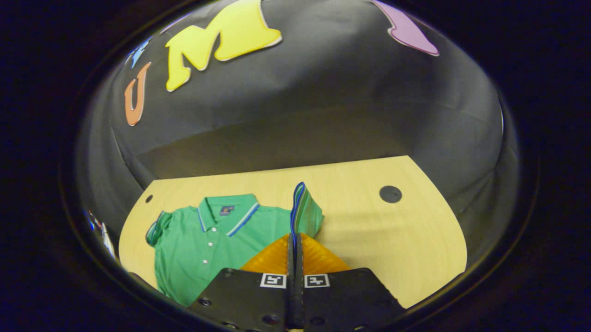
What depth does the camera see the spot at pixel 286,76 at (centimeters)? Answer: It's roughly 21.9 cm from the lens.
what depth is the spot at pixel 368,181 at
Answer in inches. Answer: Approximately 12.5 in.
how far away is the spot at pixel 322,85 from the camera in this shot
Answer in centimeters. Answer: About 23.0 cm.
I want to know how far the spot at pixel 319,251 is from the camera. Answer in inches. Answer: Estimated at 3.9 in.
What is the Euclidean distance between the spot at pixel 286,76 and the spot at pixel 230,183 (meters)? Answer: 0.343 m or so.
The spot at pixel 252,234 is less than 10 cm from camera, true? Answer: no
